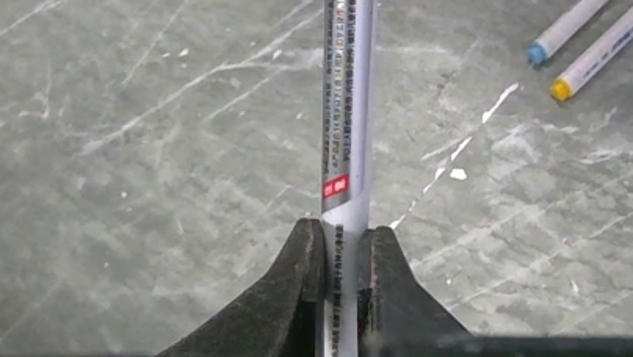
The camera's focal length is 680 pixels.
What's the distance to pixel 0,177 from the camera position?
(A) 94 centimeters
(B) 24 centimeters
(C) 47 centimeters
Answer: (C)
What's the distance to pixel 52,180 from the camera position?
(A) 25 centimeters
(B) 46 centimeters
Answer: (B)
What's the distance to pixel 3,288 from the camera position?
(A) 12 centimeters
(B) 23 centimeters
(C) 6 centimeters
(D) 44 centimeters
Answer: (D)
